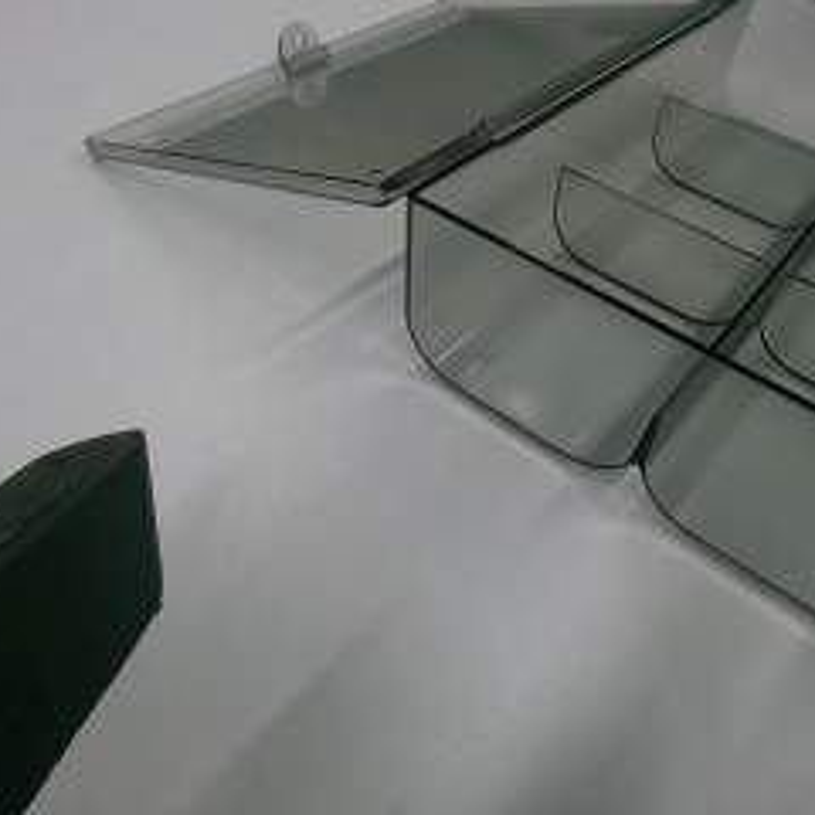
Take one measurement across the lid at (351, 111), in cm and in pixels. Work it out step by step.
Physical size ≈ 15.8 cm
Opposite edges: (94, 151), (620, 70)
Apparent size = √((620 - 94)² + (151 - 70)²) = 532 px
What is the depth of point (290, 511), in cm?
15.0
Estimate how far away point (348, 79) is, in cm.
27.0
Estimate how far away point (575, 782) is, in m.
0.12
